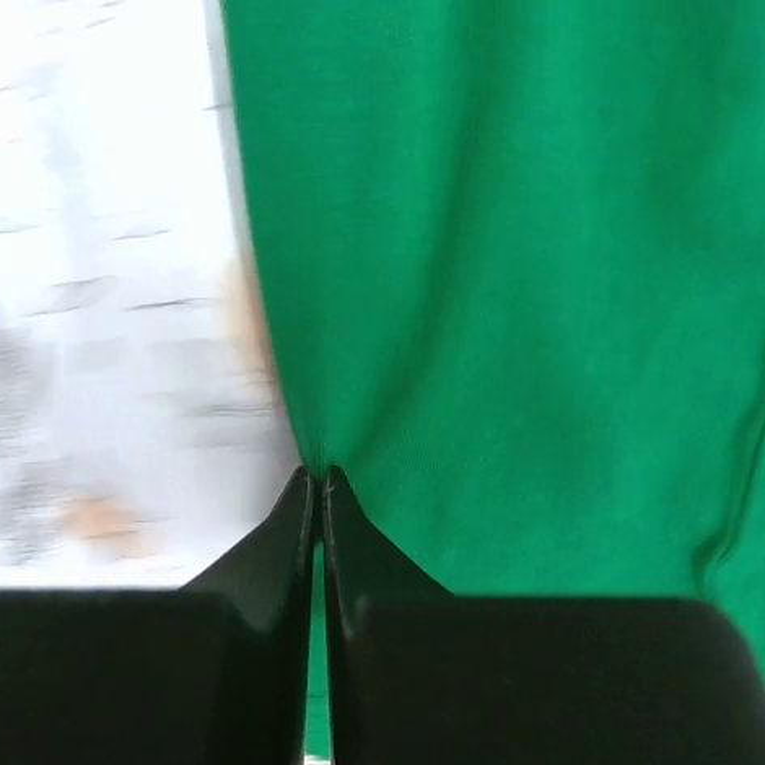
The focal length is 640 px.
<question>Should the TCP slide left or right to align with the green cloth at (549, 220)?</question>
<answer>right</answer>
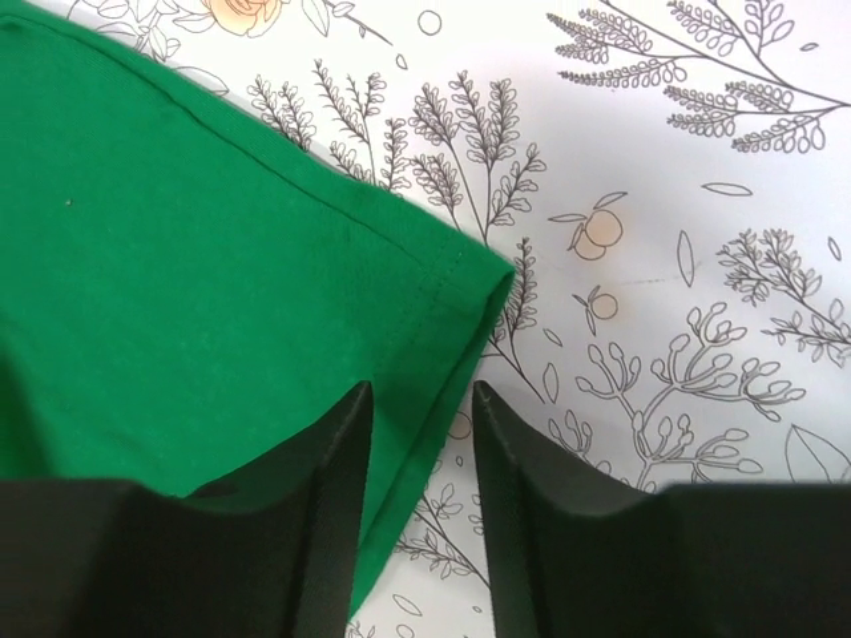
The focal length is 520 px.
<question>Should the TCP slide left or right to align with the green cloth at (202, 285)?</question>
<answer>left</answer>
